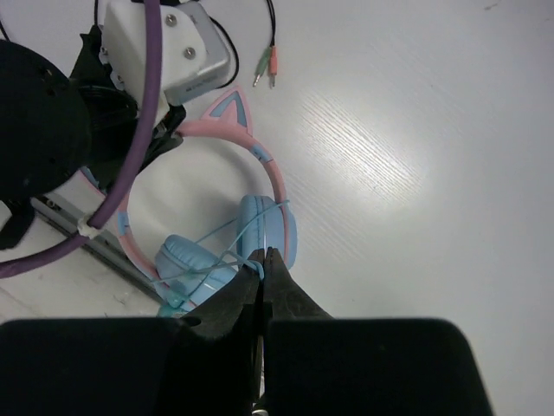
depth reading for the spot at pixel (375, 82)	16.3 inches
the spot at pixel (375, 185) z distance from camera	16.7 inches
more distant: the spot at pixel (269, 71) or the spot at pixel (217, 321)	The spot at pixel (269, 71)
